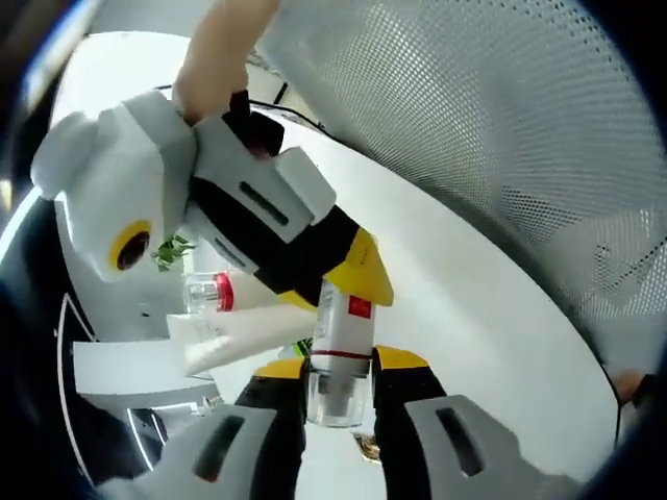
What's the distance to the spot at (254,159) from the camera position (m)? 0.073 m
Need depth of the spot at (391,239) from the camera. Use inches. 8.4 in
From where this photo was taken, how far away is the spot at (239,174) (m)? 0.078 m
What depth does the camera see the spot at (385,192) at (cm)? 21.7 cm
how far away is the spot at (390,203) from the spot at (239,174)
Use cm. 16.4 cm
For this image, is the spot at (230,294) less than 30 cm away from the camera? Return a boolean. True
